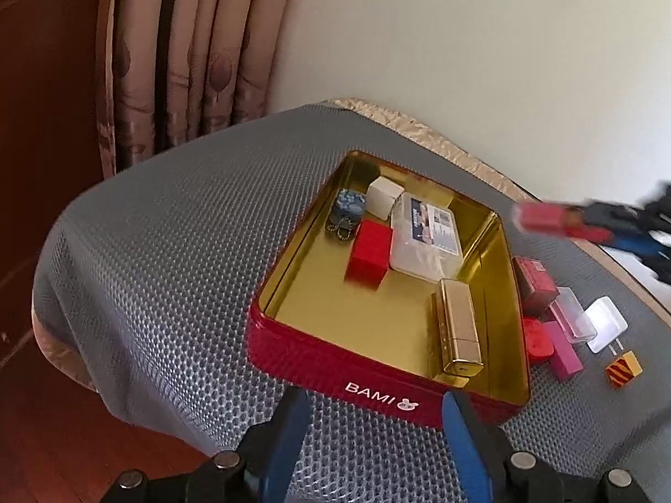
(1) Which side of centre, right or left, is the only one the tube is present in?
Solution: right
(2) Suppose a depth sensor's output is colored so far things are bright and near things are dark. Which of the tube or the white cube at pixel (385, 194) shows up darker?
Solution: the tube
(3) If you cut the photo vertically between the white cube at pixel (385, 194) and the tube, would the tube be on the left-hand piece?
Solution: no
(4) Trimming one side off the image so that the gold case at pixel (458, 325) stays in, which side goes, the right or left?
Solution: left
